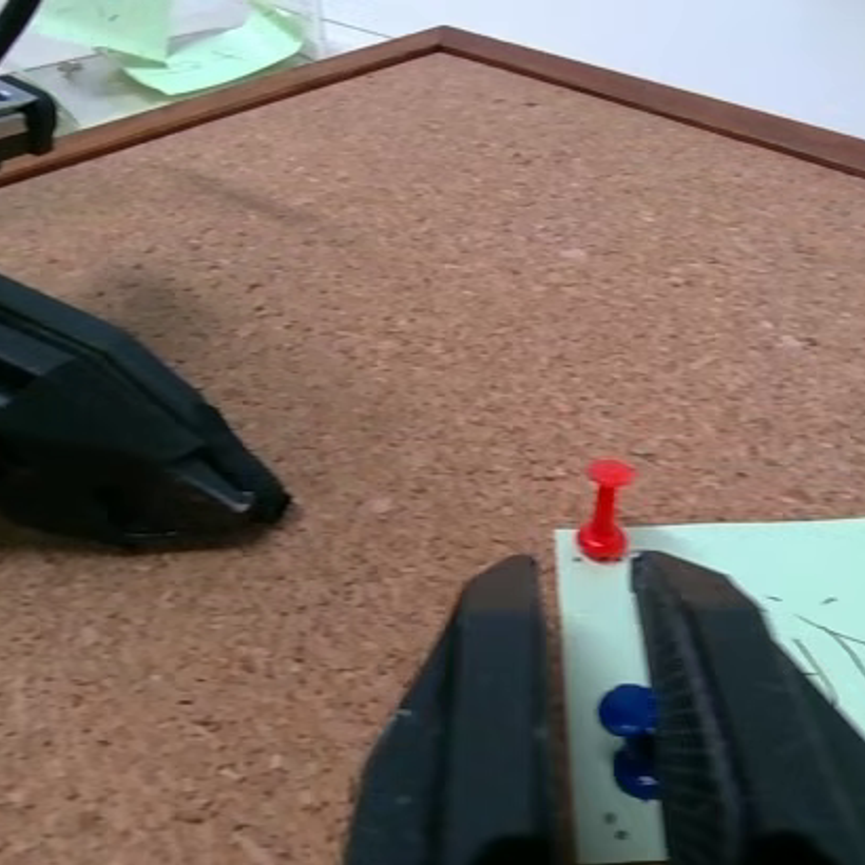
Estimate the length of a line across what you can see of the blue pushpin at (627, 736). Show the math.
True size ≈ 1.2 cm
Opposite edges: (627, 684), (629, 794)
Apparent size = √((629 - 627)² + (794 - 684)²) = 110 px
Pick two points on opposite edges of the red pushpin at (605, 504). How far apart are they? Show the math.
True size ≈ 1.4 cm
Opposite edges: (600, 562), (609, 461)
Apparent size = √((609 - 600)² + (562 - 461)²) = 101 px
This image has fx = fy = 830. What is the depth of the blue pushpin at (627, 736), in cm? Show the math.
Depth = focal length · true size / apparent size = 830 · 1.2 / 110 = 9.1 cm
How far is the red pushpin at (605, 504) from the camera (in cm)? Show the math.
Depth = focal length · true size / apparent size = 830 · 1.4 / 101 = 11.5 cm
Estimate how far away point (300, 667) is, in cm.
10.7
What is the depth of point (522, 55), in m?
0.287
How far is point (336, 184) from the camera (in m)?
0.217
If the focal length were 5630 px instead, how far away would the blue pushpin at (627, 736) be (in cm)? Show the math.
Depth = focal length · true size / apparent size = 5630 · 1.2 / 110 = 61.4 cm
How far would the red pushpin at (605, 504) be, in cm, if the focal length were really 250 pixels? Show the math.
Depth = focal length · true size / apparent size = 250 · 1.4 / 101 = 3.5 cm
